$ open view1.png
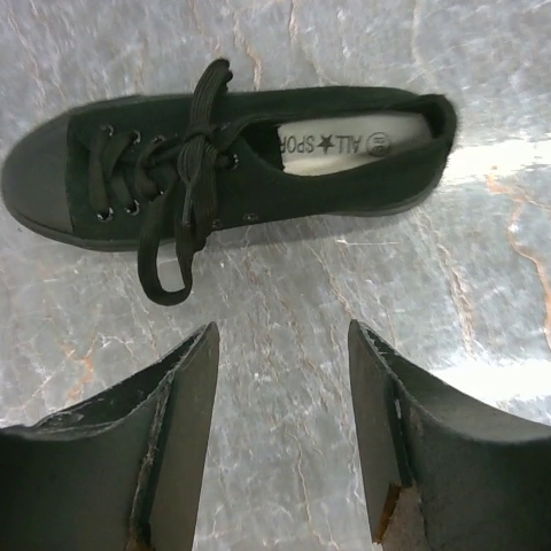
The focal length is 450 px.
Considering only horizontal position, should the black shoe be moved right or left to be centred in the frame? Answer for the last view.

right

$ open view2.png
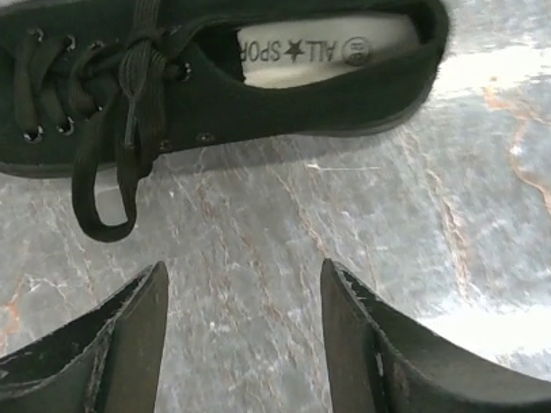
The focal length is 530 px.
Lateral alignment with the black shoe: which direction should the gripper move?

left

